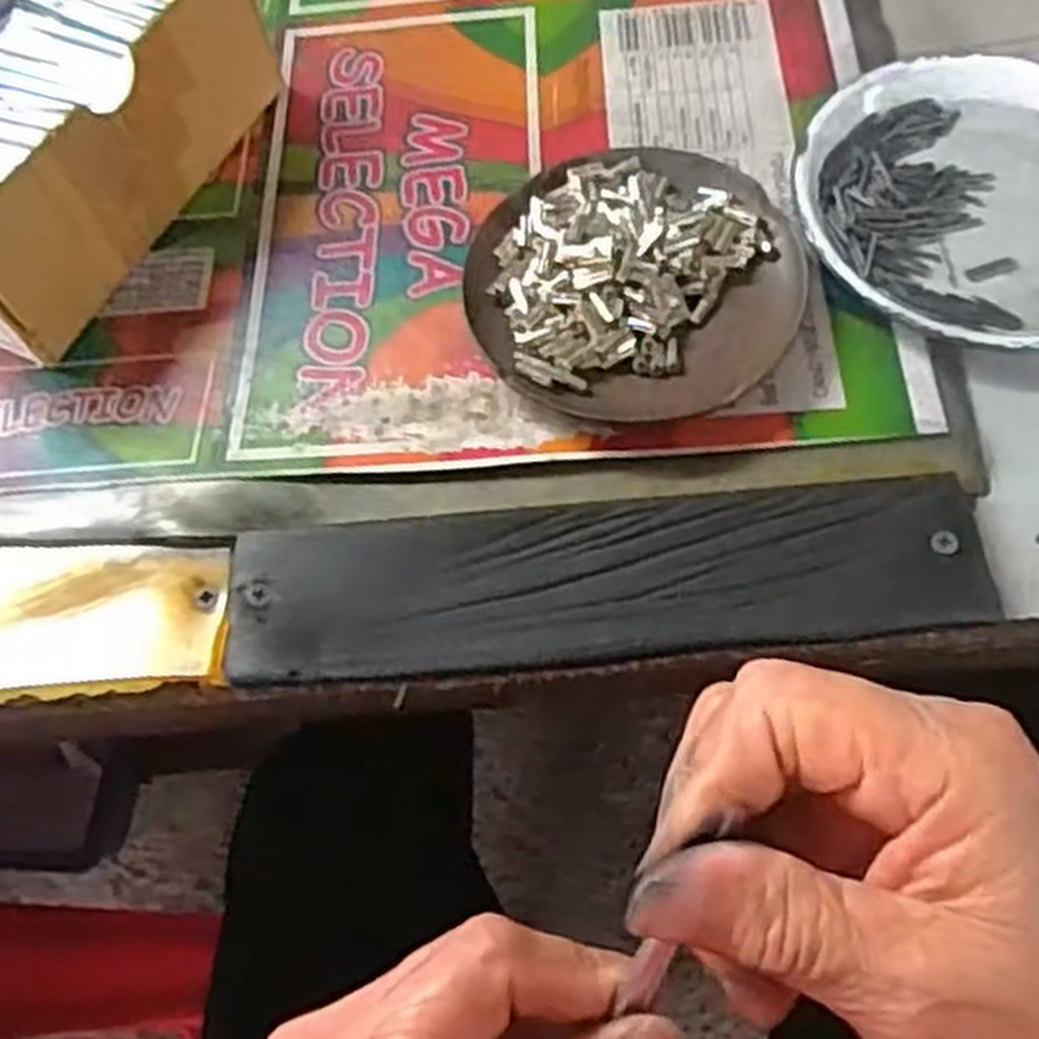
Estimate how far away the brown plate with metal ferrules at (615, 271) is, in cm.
37.5
